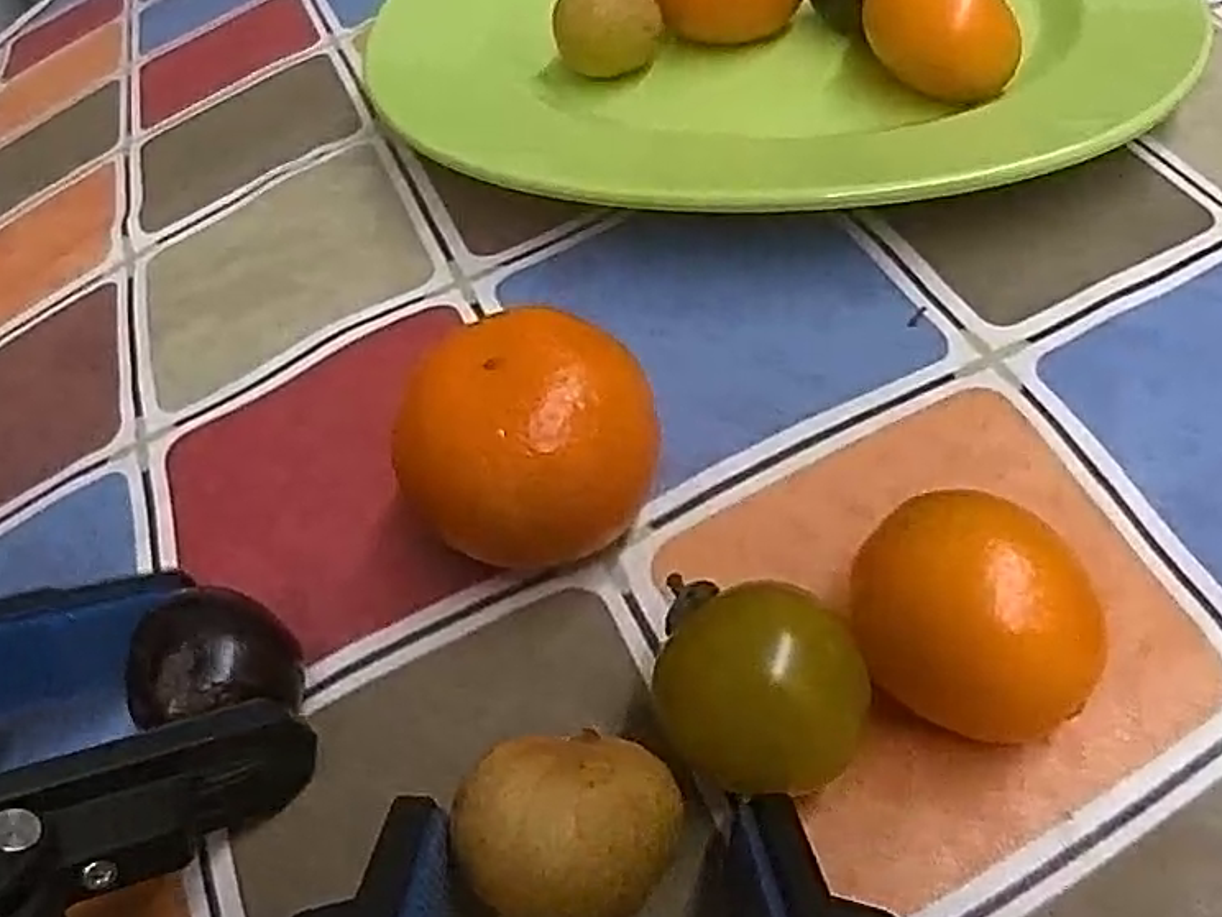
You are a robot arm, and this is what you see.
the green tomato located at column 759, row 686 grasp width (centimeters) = 3
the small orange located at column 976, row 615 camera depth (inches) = 4
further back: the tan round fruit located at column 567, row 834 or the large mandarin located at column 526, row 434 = large mandarin
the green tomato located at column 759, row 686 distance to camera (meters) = 0.12
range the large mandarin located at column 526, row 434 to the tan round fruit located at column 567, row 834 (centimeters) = 5
